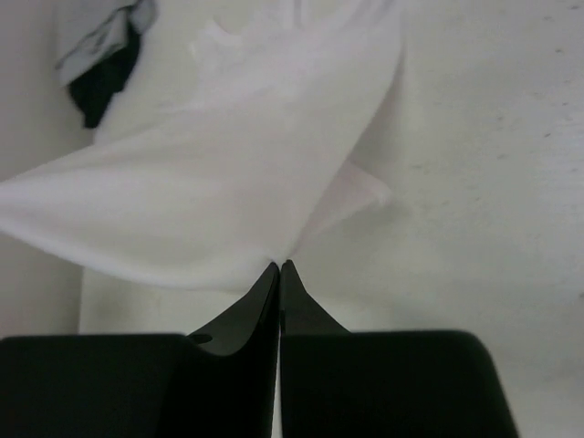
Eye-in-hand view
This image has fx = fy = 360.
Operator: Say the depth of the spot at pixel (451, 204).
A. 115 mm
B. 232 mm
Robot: B
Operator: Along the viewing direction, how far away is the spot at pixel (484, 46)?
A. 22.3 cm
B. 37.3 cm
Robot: A
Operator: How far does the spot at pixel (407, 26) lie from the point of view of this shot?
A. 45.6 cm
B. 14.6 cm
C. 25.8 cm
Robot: C
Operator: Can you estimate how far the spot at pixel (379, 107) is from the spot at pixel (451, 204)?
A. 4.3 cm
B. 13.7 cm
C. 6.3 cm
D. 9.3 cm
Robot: D
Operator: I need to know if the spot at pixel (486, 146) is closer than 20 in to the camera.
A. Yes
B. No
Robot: A
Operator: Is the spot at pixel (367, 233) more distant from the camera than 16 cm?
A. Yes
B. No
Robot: A
